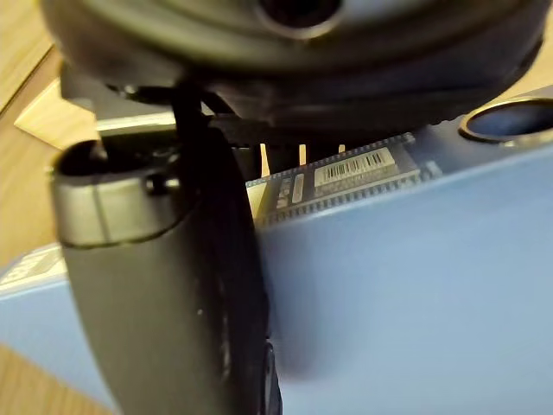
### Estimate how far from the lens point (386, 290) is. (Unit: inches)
about 3.0 in

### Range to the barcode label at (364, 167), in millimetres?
about 77 mm

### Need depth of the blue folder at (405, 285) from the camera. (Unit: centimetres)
about 7.6 cm

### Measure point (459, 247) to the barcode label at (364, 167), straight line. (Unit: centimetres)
about 3.3 cm

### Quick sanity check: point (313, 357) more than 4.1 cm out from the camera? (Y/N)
Y

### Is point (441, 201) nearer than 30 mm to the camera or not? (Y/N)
N

